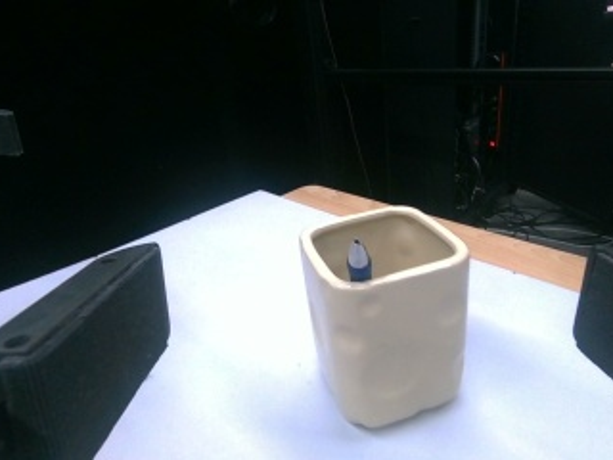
Query: What's the depth to point (x=73, y=131)?
Result: about 1.1 m
Query: Camera distance of point (x=612, y=188)?
Result: about 1.4 m
Query: Estimate how far from the lens point (x=35, y=41) is.
Result: about 1.0 m
Query: Depth to point (x=453, y=161), please.
Result: about 1.5 m
